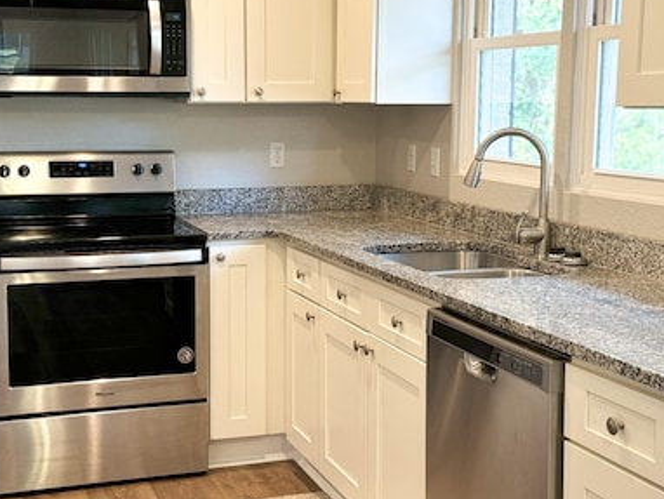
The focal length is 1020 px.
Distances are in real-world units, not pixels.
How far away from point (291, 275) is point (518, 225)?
848 millimetres

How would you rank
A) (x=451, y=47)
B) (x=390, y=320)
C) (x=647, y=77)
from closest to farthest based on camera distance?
(x=647, y=77), (x=390, y=320), (x=451, y=47)

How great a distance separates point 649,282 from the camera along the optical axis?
107 inches

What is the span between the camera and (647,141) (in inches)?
113

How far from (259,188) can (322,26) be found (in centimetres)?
72

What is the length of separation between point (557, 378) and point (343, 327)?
121 cm

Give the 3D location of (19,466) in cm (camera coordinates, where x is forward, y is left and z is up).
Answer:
(345, 107, -75)

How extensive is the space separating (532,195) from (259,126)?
4.49 ft

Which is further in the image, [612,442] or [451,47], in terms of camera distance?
[451,47]

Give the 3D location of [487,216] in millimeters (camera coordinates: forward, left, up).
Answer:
(3494, -529, 113)

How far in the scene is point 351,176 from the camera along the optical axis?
4375 millimetres

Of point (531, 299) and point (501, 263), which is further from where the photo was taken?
point (501, 263)

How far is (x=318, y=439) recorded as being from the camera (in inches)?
137

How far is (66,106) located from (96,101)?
0.38 feet

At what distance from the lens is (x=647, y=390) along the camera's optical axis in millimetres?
1833

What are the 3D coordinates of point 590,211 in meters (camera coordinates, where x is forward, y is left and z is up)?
(3.00, -0.75, 0.11)

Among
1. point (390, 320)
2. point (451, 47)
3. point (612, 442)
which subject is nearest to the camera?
point (612, 442)

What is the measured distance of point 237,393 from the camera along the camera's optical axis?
3745 mm

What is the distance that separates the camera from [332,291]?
327cm

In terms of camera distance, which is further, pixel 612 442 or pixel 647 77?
pixel 647 77

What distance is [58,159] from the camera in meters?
3.81

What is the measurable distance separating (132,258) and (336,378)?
811 mm

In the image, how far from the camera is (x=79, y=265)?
3.39 meters
